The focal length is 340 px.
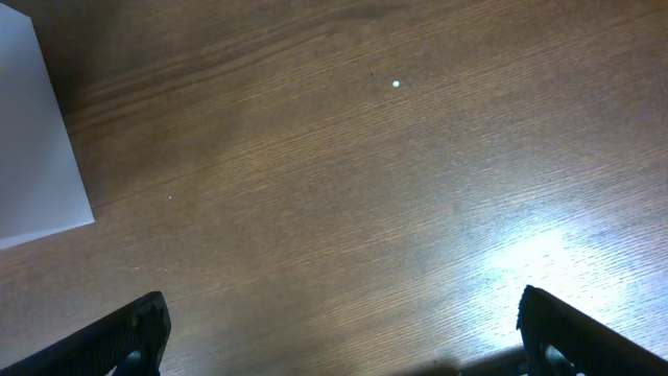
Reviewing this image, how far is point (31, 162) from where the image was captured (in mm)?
256

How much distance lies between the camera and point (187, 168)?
11.76 inches

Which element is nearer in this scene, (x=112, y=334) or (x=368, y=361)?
(x=112, y=334)

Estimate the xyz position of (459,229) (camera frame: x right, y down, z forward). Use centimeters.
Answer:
(11.1, 3.7, 29.3)

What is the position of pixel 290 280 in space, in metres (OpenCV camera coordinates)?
(-0.036, 0.082, 0.299)

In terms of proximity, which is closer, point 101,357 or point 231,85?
point 101,357

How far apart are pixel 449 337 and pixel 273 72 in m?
0.278

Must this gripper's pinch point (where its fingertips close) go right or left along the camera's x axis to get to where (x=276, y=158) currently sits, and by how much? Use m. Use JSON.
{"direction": "left", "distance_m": 0.048}

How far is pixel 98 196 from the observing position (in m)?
0.302

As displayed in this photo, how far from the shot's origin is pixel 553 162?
288 mm

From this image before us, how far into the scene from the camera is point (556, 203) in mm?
289

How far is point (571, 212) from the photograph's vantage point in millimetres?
289

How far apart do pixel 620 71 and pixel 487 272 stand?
0.203 meters

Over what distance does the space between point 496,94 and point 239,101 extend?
0.221 meters

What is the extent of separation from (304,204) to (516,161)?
18.6 cm

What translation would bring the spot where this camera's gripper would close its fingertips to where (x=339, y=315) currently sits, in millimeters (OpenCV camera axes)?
(8, 79, 204)

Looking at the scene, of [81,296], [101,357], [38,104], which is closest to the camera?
[101,357]

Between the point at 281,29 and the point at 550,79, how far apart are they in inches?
9.22

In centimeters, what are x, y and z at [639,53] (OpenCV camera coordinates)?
(25.9, -11.2, 28.3)

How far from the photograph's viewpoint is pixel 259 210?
0.298 metres

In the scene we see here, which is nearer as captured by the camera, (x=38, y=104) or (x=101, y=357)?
(x=101, y=357)

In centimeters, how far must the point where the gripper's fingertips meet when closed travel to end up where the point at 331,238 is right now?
20.2

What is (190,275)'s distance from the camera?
0.302 metres

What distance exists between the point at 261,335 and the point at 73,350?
0.259 meters

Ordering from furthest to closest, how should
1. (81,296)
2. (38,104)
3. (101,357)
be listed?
(81,296) → (38,104) → (101,357)

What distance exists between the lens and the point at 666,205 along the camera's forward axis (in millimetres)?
287

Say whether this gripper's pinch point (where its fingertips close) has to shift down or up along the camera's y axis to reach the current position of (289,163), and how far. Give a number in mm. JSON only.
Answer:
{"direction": "up", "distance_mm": 55}
